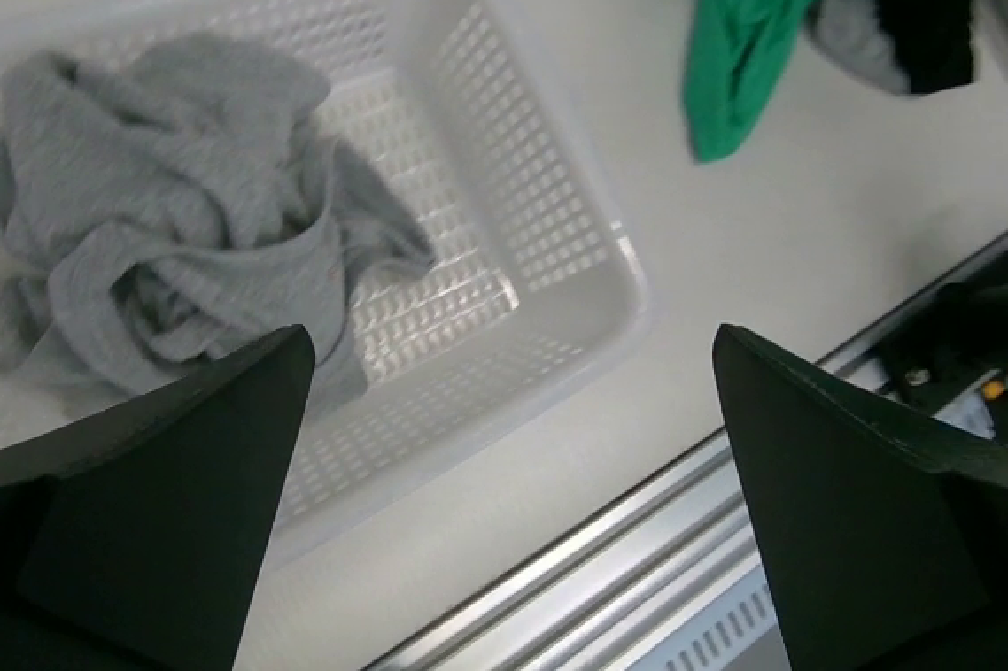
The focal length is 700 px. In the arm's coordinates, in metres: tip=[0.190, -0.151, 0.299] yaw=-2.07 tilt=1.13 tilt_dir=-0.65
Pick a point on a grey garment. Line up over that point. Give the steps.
Grey garment: at (185, 218)
Going straight down, the gripper lands at: (375, 386)
Gap right in the image ≈ -0.094 m
Gap up in the image ≈ 0.064 m
Image right, in the arm's axes = (cos(yaw), sin(yaw)) = (cos(-2.07), sin(-2.07)) = (-0.479, -0.878)
Image up, in the arm's axes = (-sin(yaw), cos(yaw)) = (0.878, -0.479)
Move = gap right × image right + gap up × image up = -0.094 × (-0.479, -0.878) + 0.064 × (0.878, -0.479) = (0.101, 0.052) m
Goal = tip + move = (0.190, -0.151) + (0.101, 0.052) = (0.291, -0.099) m
Length of the move = √(0.101² + 0.052²) = 0.114 m
Lined up to begin with (within 0.02 m)? 0.114 ≥ 0.02, so no
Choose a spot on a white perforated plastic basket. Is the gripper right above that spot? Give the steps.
White perforated plastic basket: at (445, 94)
Going straight down, the gripper lands at: (375, 386)
Gap right in the image ≈ 0.033 m
Gap up in the image ≈ 0.181 m
Image right, in the arm's axes = (cos(yaw), sin(yaw)) = (cos(-2.07), sin(-2.07)) = (-0.479, -0.878)
Image up, in the arm's axes = (-sin(yaw), cos(yaw)) = (0.878, -0.479)
Move = gap right × image right + gap up × image up = 0.033 × (-0.479, -0.878) + 0.181 × (0.878, -0.479) = (0.143, -0.116) m
Goal = tip + move = (0.190, -0.151) + (0.143, -0.116) = (0.333, -0.267) m
Length of the move = √(0.143² + (-0.116)²) = 0.184 m
Lined up (within 0.02 m)? 0.184 ≥ 0.02, so no
